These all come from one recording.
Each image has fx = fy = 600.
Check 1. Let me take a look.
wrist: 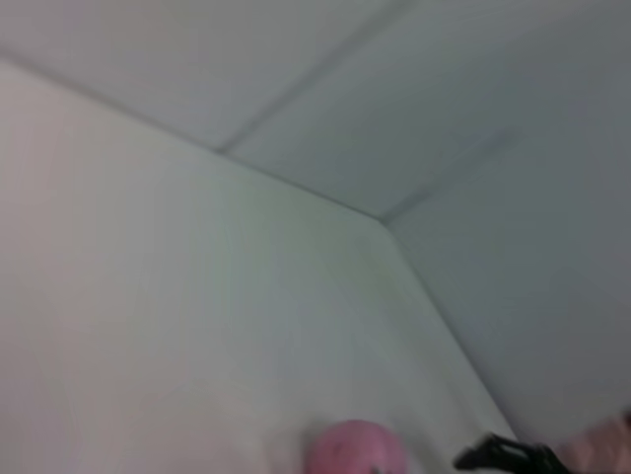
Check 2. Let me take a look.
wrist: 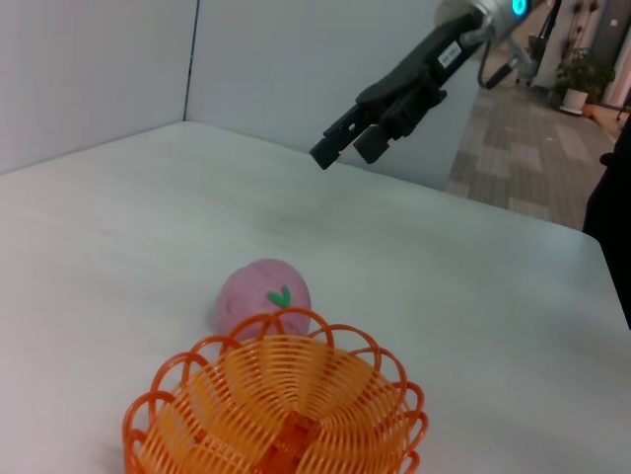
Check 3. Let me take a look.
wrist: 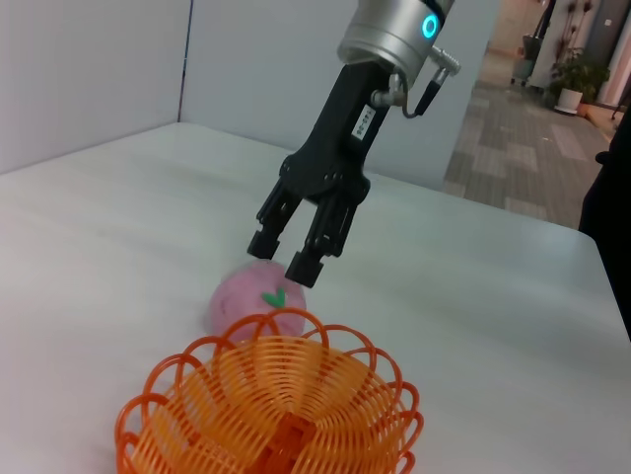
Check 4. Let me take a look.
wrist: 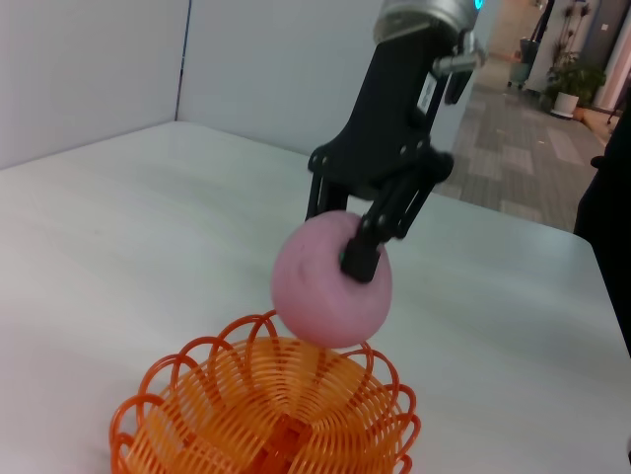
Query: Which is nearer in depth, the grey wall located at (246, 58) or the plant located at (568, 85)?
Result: The grey wall
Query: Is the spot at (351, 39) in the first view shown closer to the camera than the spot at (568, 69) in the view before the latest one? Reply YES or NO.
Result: YES
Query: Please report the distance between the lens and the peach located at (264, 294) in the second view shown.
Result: 0.367 m
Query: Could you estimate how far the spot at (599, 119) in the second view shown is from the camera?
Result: 4.142 m
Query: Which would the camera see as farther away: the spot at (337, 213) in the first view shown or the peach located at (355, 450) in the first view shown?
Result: The spot at (337, 213) in the first view shown
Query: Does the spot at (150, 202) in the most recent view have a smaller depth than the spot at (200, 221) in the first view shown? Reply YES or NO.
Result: NO
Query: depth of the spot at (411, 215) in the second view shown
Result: 0.658 m
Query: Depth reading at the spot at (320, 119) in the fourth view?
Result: 0.787 m
